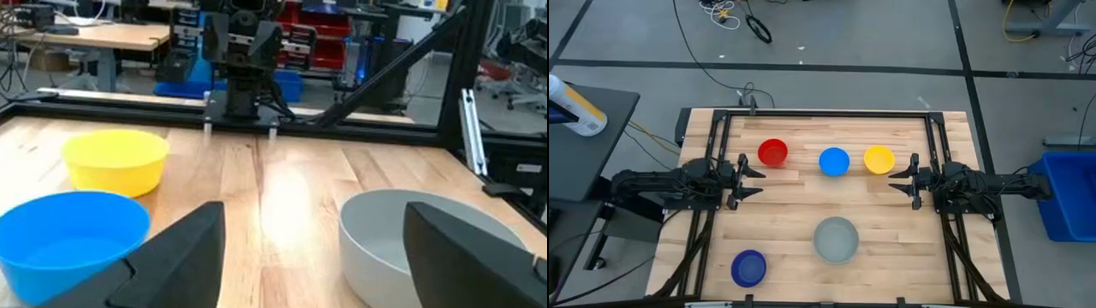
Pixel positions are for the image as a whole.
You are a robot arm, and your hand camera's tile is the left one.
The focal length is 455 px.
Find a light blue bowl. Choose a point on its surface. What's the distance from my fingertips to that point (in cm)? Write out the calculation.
Where the fingertips would meet: at (318, 226), depth ≈ 11.0 cm
Light blue bowl: at (66, 243), depth ≈ 40.4 cm
Ahead = object depth − fingertip depth = 40.4 − 11.0 = 29.4 cm
Right of the fingertips ≈ -19.9 cm
Down from the fingertips ≈ 6.7 cm
Distance = √(ahead² + right² + down²) = √(29.4² + (-19.9)² + 6.7²) = 36.1 cm
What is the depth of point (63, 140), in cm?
66.5
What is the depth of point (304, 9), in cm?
484.1
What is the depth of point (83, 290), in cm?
6.5
